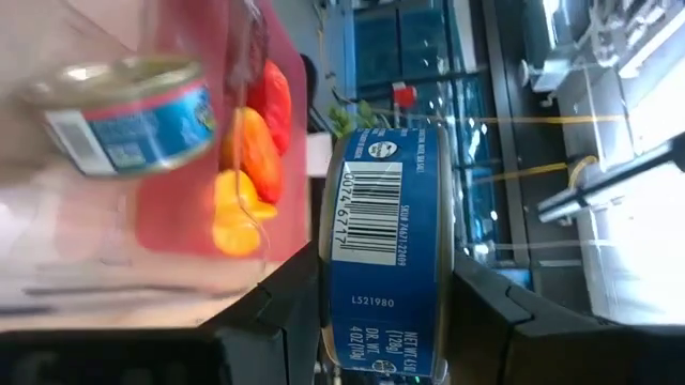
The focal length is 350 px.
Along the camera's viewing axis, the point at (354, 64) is 5.42 meters out.
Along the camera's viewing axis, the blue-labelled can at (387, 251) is 0.08 meters out.
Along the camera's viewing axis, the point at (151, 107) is 0.17 meters out.
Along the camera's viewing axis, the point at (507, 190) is 4.62 meters out.
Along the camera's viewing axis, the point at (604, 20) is 3.22 meters out.
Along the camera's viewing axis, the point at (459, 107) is 4.92 meters out.
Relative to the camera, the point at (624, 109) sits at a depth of 3.39 meters.
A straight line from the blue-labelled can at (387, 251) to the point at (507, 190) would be 5.03 meters long.
